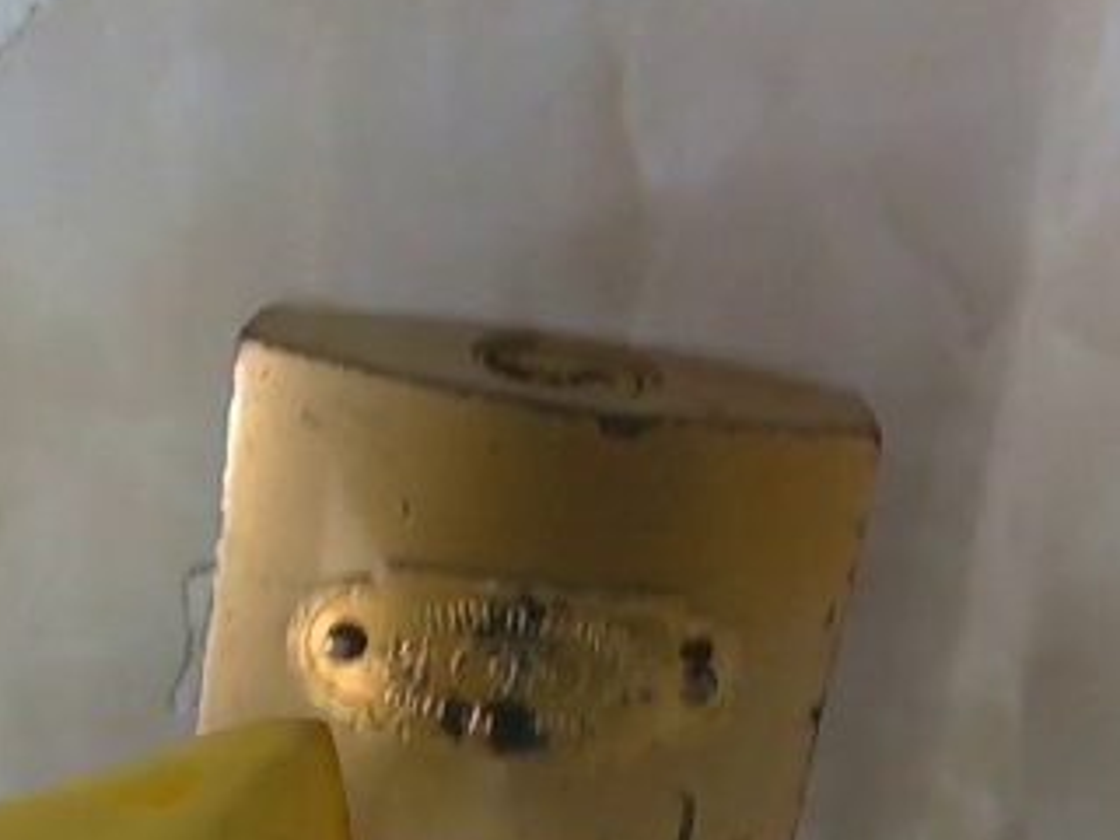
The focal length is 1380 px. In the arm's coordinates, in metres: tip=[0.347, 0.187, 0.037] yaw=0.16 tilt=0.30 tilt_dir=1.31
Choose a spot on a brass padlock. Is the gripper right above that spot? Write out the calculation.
Brass padlock: at (547, 565)
Spot straight below the gripper: (752, 710)
Offset right in the picture ~ -0.015 m
Offset up in the picture ~ 0.014 m
Picture right, in the arm's axes = (cos(yaw), sin(yaw)) = (cos(0.16), sin(0.16)) = (0.987, 0.159)
Picture up, in the arm's axes = (-sin(yaw), cos(yaw)) = (-0.159, 0.987)
Move = offset right * picture right + offset up * picture up = -0.015 * (0.987, 0.159) + 0.014 * (-0.159, 0.987) = (-0.017, 0.011) m
Goal = tip + move = (0.347, 0.187) + (-0.017, 0.011) = (0.330, 0.198) m
Length of the move = sqrt((-0.017)**2 + 0.011**2) = 0.02025 m
Lined up (within 0.02 m)? 0.02025 >= 0.02, so no
